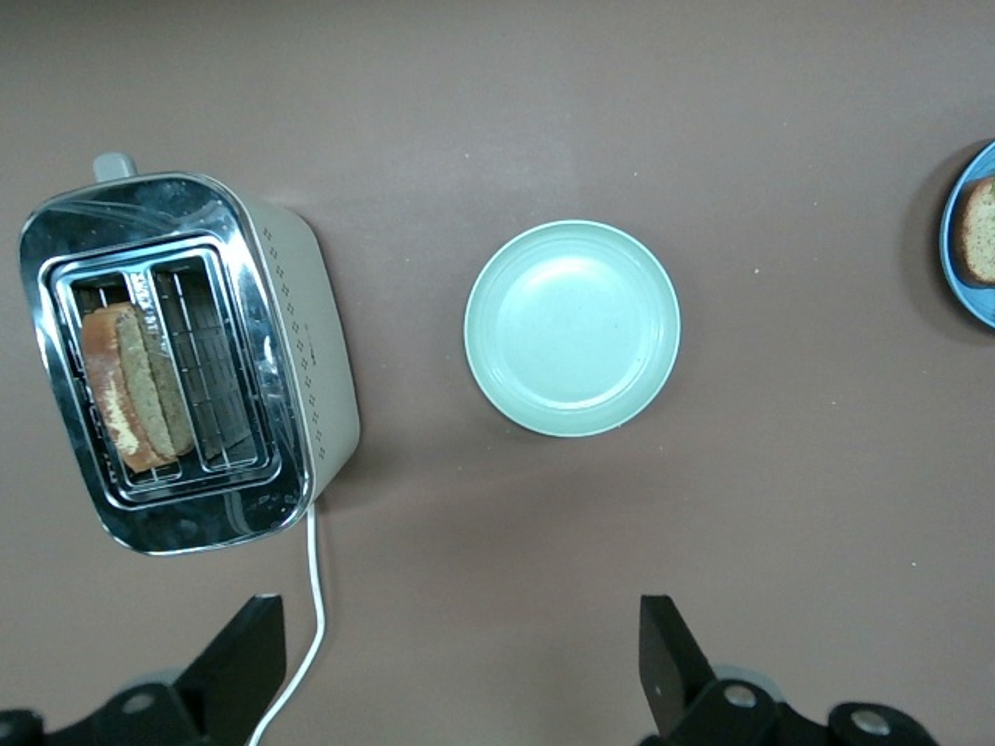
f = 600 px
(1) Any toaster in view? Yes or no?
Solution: yes
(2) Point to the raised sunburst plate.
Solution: no raised sunburst plate in this image
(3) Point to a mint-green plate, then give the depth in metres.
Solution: (572, 327), 0.569m
